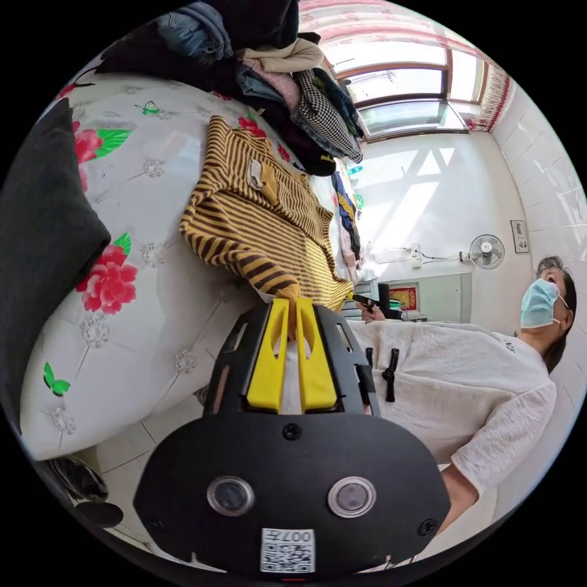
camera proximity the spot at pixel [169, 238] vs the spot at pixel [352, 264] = spot at pixel [169, 238]
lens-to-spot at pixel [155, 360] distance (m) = 0.165
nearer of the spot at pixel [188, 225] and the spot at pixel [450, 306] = spot at pixel [188, 225]
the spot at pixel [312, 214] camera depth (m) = 0.592
